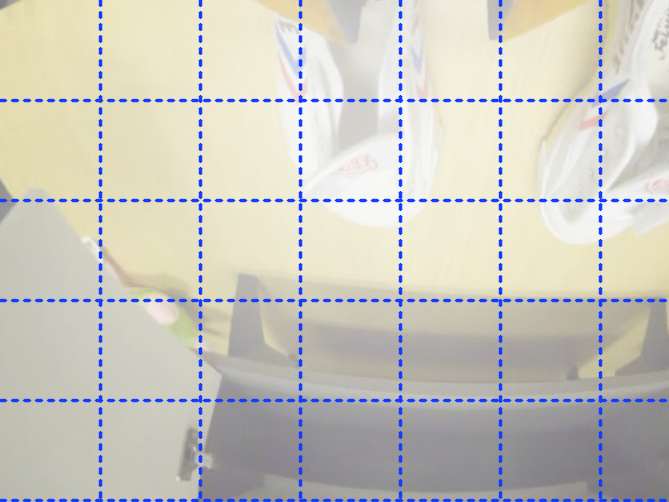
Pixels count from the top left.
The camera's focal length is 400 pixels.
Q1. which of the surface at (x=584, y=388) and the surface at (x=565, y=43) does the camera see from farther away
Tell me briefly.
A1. The surface at (x=584, y=388), I'd say.

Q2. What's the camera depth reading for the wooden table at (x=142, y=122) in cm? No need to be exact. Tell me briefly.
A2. The camera is 26 cm from the wooden table at (x=142, y=122).

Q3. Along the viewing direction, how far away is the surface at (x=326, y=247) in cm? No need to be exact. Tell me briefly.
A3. I'd say 35 cm.

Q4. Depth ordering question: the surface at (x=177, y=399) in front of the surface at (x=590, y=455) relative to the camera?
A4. yes

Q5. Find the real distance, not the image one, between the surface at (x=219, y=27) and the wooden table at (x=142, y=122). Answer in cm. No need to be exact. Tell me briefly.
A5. I get 12 cm.

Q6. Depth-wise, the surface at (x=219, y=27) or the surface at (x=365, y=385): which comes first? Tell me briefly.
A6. The surface at (x=219, y=27) is nearer.

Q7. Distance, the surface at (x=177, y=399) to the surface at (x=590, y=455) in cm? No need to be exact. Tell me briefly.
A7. Roughly 56 cm.

